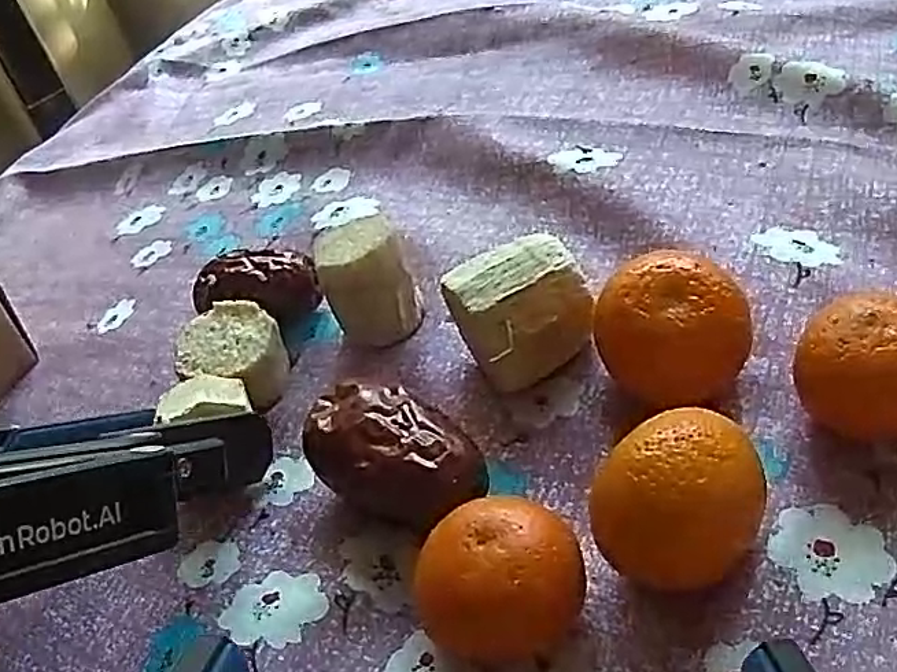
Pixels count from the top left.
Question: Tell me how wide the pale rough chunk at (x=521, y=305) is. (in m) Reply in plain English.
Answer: I'd say 0.032 m.

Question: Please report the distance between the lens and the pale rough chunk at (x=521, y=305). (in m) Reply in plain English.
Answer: 0.198 m from the camera.

